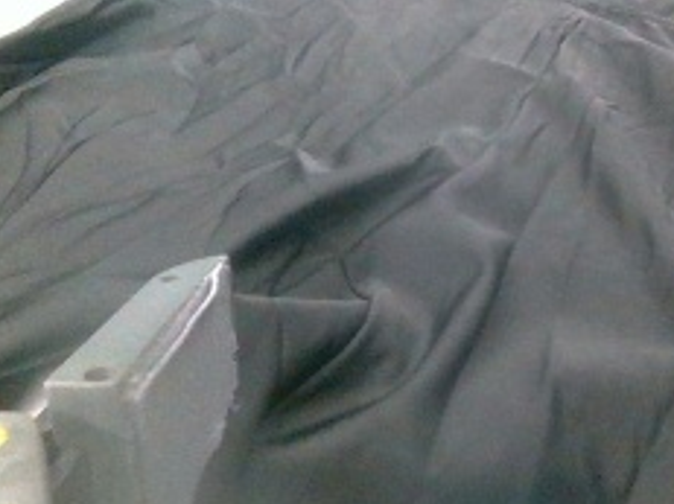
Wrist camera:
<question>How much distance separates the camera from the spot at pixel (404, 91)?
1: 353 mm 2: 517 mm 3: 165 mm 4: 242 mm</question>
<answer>4</answer>
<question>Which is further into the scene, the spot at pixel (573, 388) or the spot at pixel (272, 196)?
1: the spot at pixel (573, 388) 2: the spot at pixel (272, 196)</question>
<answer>2</answer>
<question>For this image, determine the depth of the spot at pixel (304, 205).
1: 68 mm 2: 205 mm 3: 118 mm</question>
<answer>2</answer>
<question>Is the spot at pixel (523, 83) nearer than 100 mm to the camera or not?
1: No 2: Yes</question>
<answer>1</answer>
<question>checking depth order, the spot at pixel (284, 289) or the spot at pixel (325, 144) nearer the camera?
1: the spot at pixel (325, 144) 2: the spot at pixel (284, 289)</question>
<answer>2</answer>
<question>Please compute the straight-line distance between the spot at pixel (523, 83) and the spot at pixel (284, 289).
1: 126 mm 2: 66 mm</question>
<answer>1</answer>
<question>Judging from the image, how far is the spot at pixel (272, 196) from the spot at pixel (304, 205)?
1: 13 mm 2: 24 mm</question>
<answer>1</answer>
